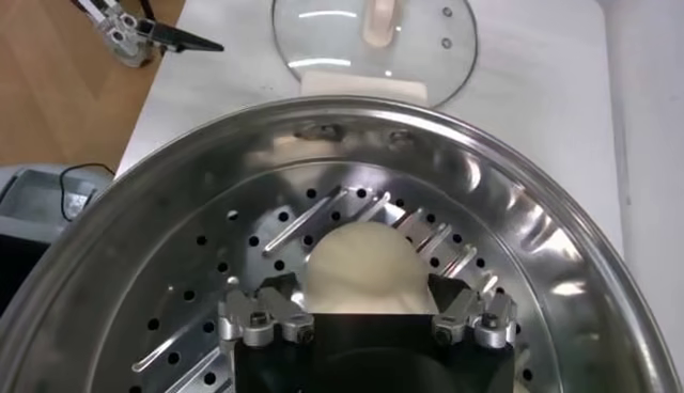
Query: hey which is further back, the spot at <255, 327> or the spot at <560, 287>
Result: the spot at <560, 287>
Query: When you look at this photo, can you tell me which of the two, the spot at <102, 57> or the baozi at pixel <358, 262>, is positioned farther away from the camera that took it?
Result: the spot at <102, 57>
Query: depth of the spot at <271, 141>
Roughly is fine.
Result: about 0.20 m
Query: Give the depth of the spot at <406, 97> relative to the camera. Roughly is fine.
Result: about 0.22 m
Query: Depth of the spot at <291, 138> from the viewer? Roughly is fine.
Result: about 0.21 m
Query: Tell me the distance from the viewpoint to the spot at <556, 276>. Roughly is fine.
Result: about 0.20 m
